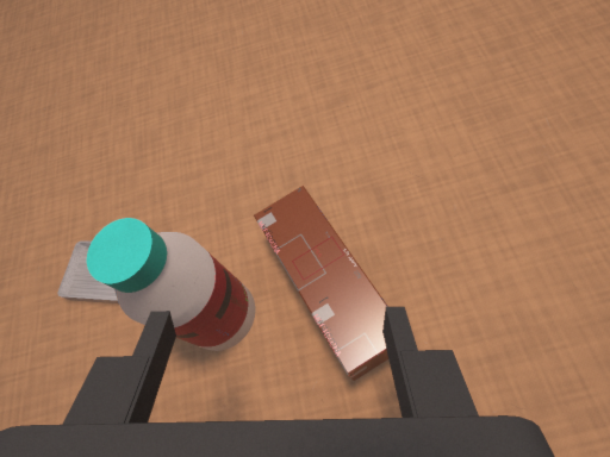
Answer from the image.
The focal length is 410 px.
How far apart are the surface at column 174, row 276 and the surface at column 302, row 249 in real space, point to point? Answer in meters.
0.081 metres
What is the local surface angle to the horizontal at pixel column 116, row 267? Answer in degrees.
0°
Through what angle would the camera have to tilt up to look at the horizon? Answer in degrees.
62°
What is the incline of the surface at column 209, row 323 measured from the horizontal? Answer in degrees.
90°
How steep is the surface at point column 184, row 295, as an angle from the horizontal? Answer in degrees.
64°
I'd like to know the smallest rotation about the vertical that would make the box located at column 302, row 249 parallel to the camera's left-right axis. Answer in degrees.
60°
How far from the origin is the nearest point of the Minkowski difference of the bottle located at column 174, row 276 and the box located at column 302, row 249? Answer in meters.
0.029 metres
